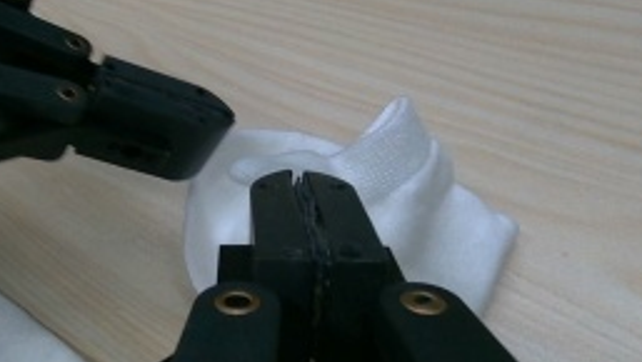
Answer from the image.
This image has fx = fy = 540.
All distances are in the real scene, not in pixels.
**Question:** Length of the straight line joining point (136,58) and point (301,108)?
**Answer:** Roughly 3.5 in.

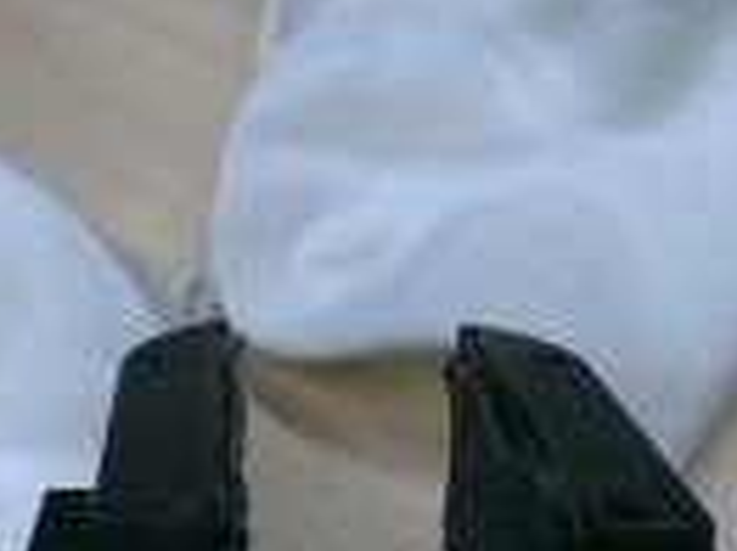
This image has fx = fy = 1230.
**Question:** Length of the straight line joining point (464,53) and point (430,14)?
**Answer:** Roughly 0.3 in.

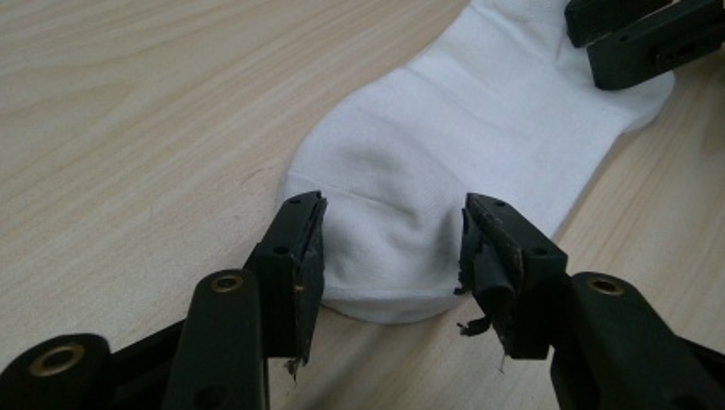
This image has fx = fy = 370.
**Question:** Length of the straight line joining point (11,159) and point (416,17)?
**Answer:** Roughly 6.6 in.

